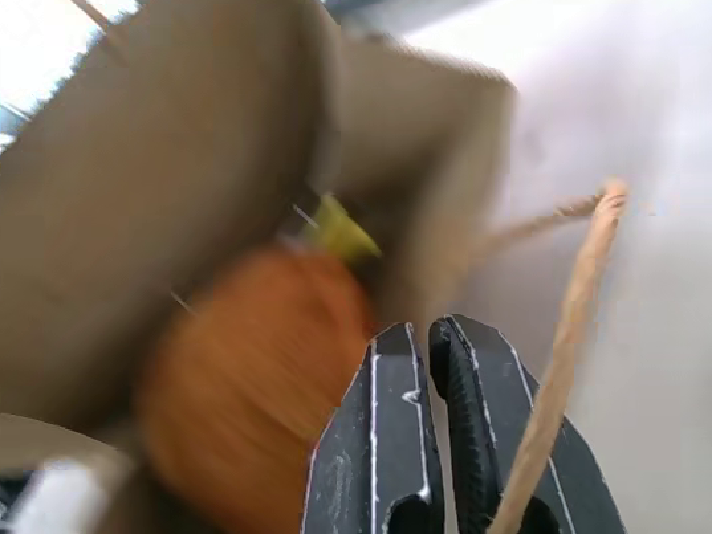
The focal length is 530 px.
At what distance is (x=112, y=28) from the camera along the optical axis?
0.516 feet

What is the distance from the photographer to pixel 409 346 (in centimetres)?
7.9

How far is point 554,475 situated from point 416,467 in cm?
1.6

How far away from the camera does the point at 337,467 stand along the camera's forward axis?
61 mm

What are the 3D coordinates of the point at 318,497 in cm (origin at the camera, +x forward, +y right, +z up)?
(5.8, -0.4, -2.6)

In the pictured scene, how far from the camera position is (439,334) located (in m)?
0.086

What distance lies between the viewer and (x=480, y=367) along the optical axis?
7.2 centimetres

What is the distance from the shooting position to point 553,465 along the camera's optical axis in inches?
2.31

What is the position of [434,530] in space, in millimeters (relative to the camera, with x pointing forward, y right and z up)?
(57, 9, -30)

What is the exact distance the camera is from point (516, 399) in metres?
0.066

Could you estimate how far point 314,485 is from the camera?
60 millimetres

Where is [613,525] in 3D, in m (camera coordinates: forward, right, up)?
(0.054, 0.028, -0.028)

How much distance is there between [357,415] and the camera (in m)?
0.067
